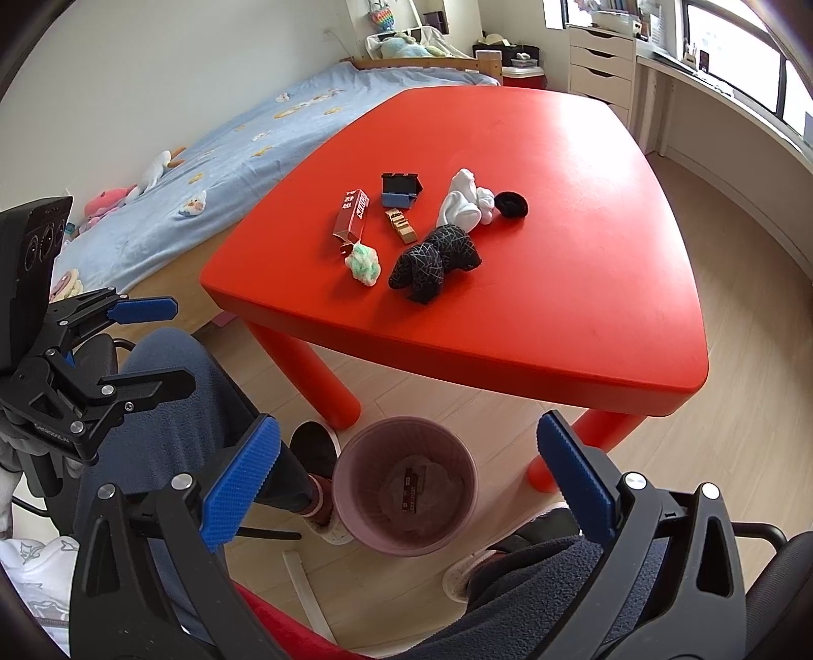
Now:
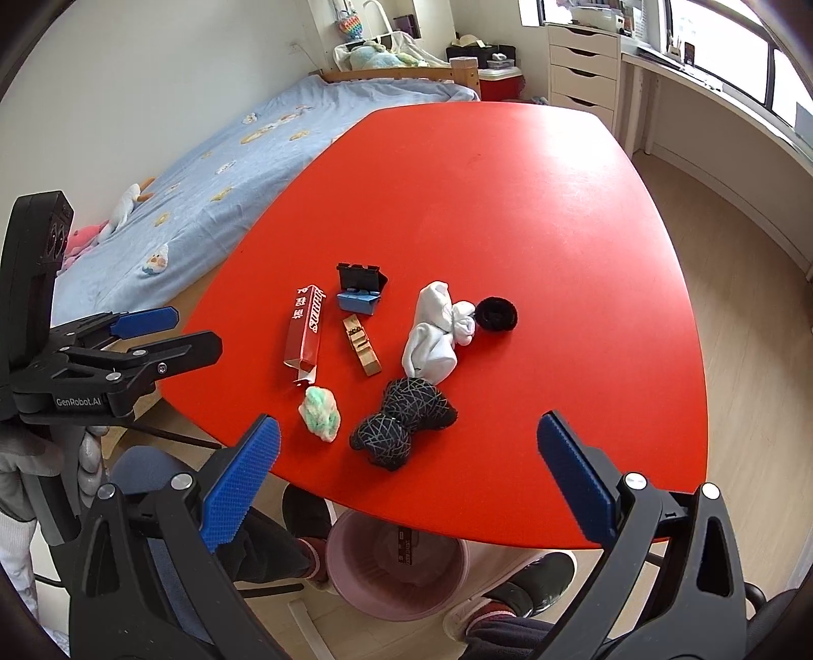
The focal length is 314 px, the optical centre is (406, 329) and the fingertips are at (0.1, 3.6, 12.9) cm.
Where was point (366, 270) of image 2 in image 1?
[406, 177]
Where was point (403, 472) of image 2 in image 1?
[435, 305]
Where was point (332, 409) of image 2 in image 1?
[374, 261]
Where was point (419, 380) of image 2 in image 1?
[451, 225]
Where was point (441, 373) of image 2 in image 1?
[469, 223]
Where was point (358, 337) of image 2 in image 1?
[399, 219]
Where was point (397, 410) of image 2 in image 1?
[434, 238]
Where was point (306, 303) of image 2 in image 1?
[353, 199]
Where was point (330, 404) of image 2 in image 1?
[373, 257]
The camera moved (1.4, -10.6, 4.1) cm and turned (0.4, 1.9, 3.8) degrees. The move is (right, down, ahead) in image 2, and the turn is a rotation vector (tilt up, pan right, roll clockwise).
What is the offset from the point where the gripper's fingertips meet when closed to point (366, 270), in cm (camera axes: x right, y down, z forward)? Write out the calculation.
Match in image 1: (406, 177)
Lens distortion: too large to triangulate
Estimated depth ≈ 25.8 cm
Right of the camera = (x - centre x) * depth / focal length = (366 - 406) * 25.8 / 314 = -3.3 cm
Down from the camera = (y - centre y) * depth / focal length = (270 - 329) * 25.8 / 314 = -4.8 cm
Offset = (right, down, depth) - fingertips = (-3.3, -4.8, 25.8) - (0.1, 3.6, 12.9) = (-3.4, -8.4, 12.9) cm
If I closed now, would that point be between the fingertips? no
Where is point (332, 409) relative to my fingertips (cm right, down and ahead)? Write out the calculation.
Match in image 1: (374, 261)
Lens distortion: small
With the camera's turn undone = (374, 261) rotated by (-0.4, -1.9, -3.8) degrees = (359, 266)
Parallax in y = 266 - 409 = -143 px
Pixels from centre = 266 - 329 = -63 px
Depth = (focal length * move down - pixels from centre * move ahead) / parallax = (314 * (-10.6) - (-63) * 4.1) / (-143) = (-3328.4 - (-258.3)) / (-143) = -3070.1 / (-143) = 21.5 cm
Right of the camera ≈ -5.3 cm
Down from the camera ≈ 5.8 cm
Offset = (right, down, depth) - fingertips = (-5.3, 5.8, 21.5) - (0.1, 3.6, 12.9) = (-5.4, 2.2, 8.6) cm
If I closed now, would that point be between the fingertips? no
